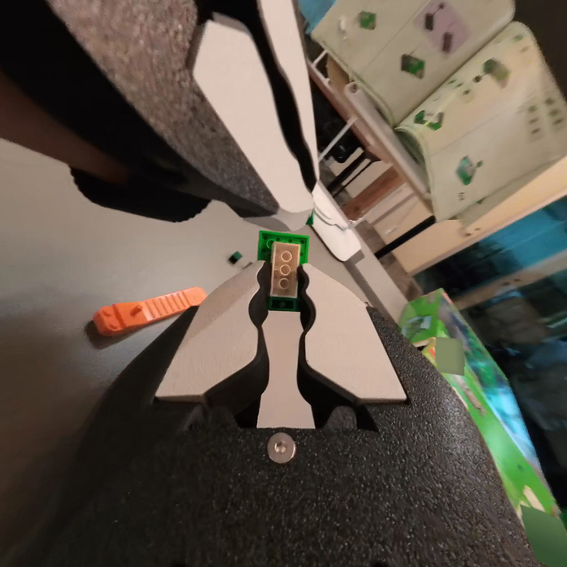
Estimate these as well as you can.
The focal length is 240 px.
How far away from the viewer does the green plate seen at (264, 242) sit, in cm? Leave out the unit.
14.7
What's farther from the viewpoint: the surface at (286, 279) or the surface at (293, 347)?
surface at (293, 347)
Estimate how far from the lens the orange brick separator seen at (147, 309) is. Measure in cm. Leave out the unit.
15.2
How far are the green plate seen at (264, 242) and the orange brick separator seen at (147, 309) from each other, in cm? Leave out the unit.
8.6
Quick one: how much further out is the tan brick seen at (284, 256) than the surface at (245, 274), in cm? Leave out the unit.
2.7
